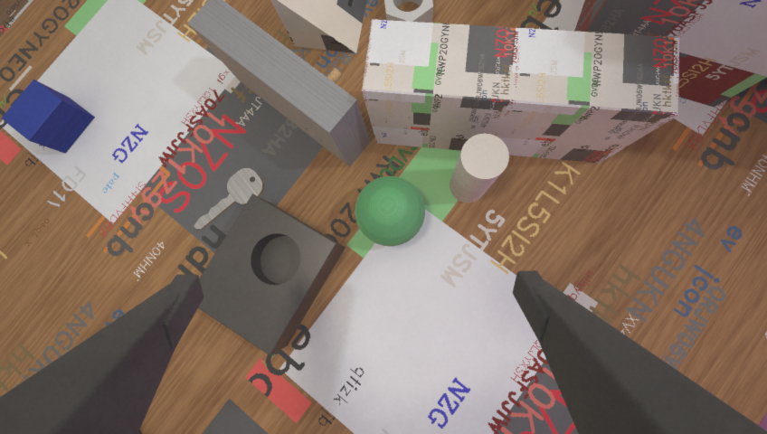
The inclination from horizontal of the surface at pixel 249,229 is 0°.
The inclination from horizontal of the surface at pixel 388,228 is 37°.
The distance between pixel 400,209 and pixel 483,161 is 2.0 inches.
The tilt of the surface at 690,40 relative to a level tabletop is 90°.
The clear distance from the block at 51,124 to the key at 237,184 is 4.6 inches.
